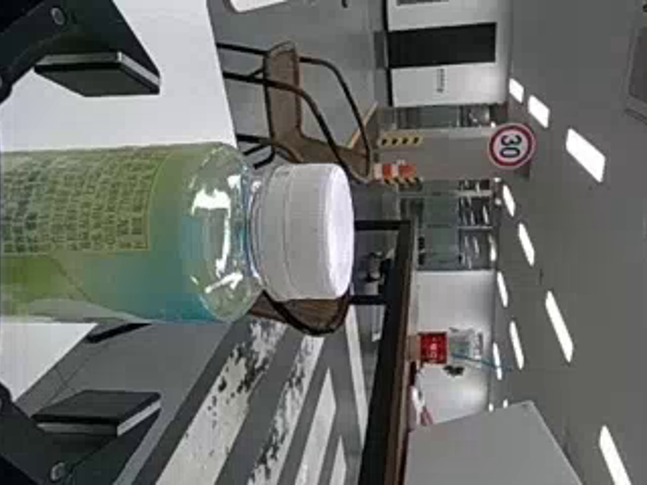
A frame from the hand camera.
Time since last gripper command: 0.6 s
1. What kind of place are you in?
A large indoor space, like a workshop or test hall
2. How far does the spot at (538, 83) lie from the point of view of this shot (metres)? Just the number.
6.62
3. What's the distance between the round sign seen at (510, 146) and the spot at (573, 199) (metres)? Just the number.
1.42
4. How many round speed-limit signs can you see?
I can see one round speed-limit sign.
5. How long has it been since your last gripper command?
0.6 seconds
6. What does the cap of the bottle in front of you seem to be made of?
White plastic
